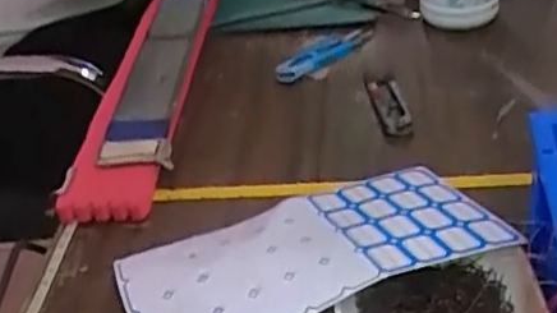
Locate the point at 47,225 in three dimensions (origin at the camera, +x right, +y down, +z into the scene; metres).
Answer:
(-0.274, 0.082, 0.933)

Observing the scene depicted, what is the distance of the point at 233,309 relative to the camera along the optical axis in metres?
0.379

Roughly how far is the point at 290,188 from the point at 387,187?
2.44 inches

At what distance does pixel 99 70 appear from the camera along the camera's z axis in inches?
30.69

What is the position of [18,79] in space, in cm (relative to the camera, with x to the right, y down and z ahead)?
(-27.4, -8.1, 83.0)

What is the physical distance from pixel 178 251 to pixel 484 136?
0.231 metres

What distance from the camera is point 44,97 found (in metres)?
0.826

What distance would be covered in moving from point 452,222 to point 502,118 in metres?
0.146

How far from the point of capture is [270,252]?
1.342ft

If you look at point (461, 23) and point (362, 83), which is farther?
point (461, 23)

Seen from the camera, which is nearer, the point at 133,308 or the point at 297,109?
the point at 133,308

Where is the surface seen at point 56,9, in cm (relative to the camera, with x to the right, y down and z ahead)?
(-23.7, -15.7, 84.1)

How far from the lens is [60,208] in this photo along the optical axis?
1.584 feet

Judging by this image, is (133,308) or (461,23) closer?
(133,308)

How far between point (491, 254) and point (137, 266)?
0.194 m

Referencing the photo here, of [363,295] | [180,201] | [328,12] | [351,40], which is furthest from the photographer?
[328,12]

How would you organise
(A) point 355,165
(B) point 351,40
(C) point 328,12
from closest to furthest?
(A) point 355,165 < (B) point 351,40 < (C) point 328,12

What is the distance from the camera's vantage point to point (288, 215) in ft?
1.476

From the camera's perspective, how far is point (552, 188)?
46.8 centimetres

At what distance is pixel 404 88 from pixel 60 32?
1.402ft

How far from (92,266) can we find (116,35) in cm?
42.5

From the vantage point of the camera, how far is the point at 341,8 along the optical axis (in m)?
0.719

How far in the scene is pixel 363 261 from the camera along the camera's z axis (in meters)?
0.385
